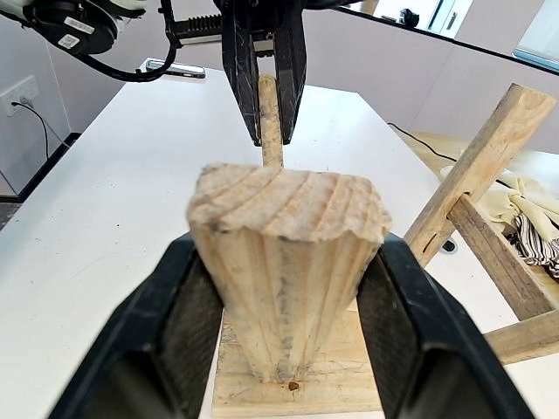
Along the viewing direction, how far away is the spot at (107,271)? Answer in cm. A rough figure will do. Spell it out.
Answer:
twenty-seven centimetres
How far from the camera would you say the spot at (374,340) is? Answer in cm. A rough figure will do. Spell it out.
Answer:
seven centimetres
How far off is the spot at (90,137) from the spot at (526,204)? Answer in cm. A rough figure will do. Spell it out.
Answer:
seventy-three centimetres
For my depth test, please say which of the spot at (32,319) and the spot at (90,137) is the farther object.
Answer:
the spot at (90,137)
